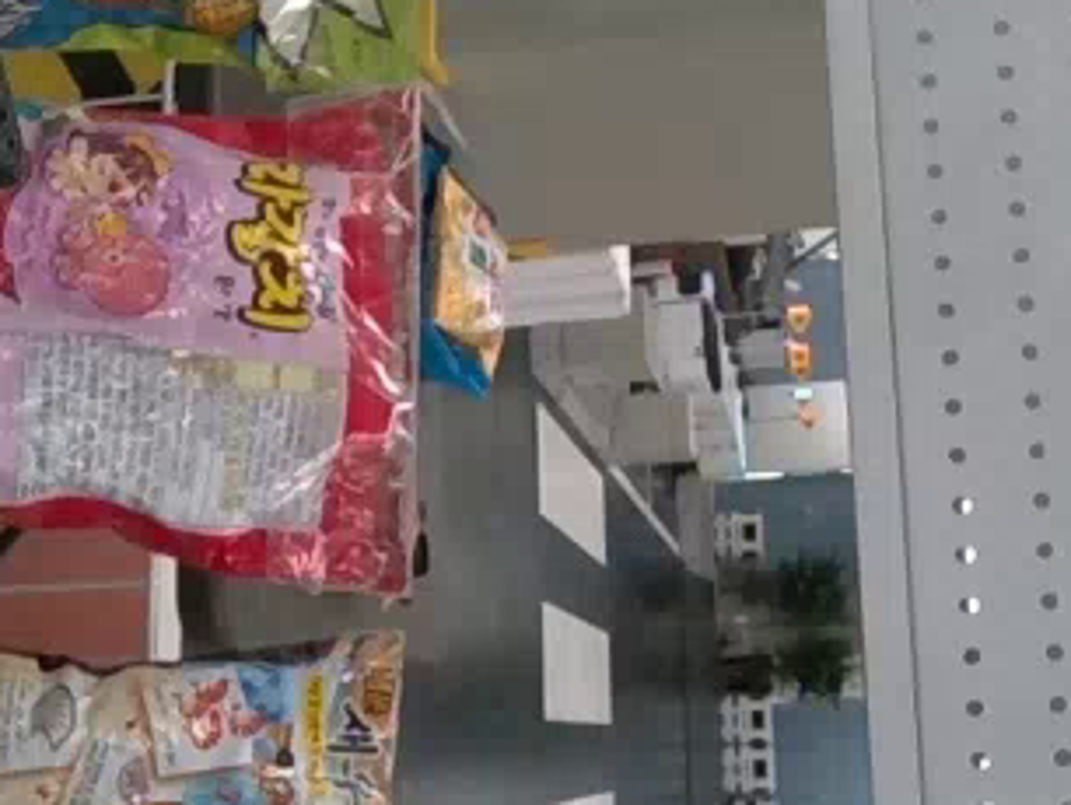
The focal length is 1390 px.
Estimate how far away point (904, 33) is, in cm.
46.1
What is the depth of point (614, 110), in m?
2.01
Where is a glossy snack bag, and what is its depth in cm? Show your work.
Location: (152, 341)
Opposite edges: (48, 525), (71, 117)
Size in the image = √((71 - 48)² + (525 - 117)²) = 409 px
Physical size ≈ 13.4 cm
Distance from the camera = focal length · physical size / size in the image = 1390 · 13.4 / 409 = 45.5 cm
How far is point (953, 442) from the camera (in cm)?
43.8
